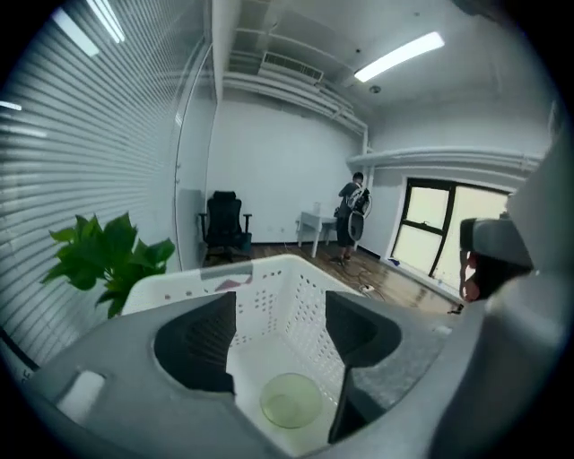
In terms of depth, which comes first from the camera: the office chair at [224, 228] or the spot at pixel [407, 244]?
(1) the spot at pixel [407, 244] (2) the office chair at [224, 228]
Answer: 2
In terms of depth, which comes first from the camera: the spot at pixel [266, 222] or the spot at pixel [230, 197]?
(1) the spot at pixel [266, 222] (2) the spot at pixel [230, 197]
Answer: 2
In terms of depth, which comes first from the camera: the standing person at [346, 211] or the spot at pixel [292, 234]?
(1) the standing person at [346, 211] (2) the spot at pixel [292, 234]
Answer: 1
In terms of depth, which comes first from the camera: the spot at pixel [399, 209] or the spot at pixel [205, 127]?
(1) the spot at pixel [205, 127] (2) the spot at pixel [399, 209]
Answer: 1
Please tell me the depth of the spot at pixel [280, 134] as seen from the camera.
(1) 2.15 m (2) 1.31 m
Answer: 1
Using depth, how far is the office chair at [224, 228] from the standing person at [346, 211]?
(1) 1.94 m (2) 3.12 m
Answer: 1
